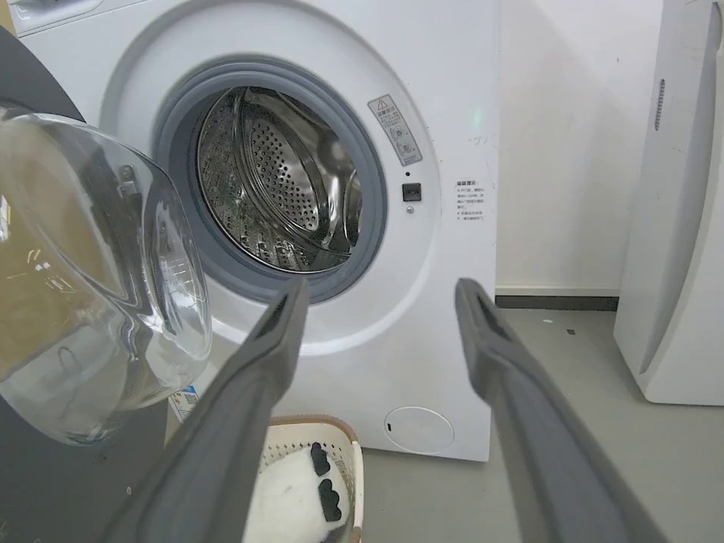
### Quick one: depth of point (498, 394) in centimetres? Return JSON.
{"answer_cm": 7.8}

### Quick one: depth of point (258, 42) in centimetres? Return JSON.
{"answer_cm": 41.4}

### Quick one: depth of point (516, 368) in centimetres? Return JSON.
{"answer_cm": 7.7}

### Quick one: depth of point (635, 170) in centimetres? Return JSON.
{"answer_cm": 79.1}

